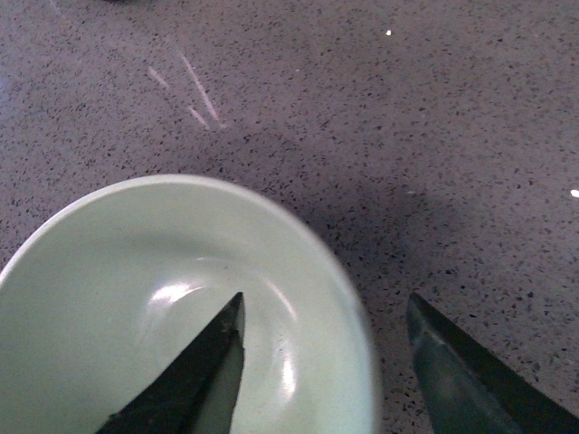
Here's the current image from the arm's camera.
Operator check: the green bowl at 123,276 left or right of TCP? left
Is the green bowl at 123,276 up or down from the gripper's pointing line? down
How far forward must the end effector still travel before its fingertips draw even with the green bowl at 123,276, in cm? 4.9 centimetres
